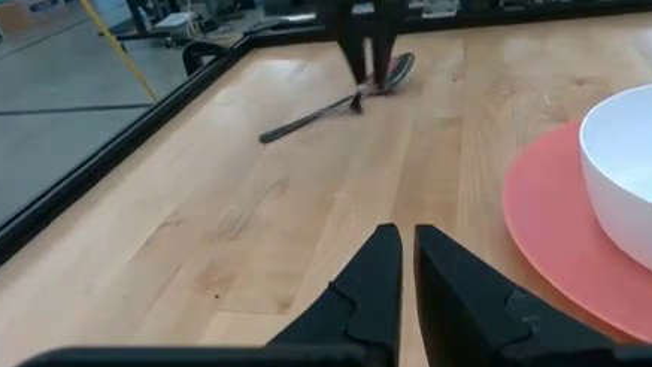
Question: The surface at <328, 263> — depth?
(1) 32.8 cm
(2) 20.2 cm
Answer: 1

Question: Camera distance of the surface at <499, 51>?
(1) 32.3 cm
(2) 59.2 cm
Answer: 2

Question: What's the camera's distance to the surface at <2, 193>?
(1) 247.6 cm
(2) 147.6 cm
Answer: 1

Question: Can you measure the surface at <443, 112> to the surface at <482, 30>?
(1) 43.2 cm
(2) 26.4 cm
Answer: 2

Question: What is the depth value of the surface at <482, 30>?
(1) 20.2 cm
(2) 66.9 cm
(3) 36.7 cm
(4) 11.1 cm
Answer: 2

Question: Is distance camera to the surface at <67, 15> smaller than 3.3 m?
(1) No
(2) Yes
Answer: 1

